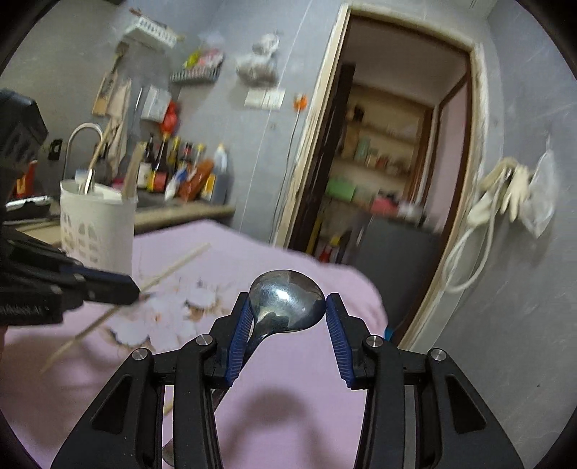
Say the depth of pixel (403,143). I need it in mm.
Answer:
Approximately 1845 mm.
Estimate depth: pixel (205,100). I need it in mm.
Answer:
Approximately 887 mm.
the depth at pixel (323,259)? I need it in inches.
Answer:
Approximately 72.2 in.
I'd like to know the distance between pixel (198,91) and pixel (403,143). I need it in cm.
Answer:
Approximately 189.6 cm.
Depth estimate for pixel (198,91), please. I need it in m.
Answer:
Approximately 0.888 m.
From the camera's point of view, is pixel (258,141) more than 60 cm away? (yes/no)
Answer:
Yes.
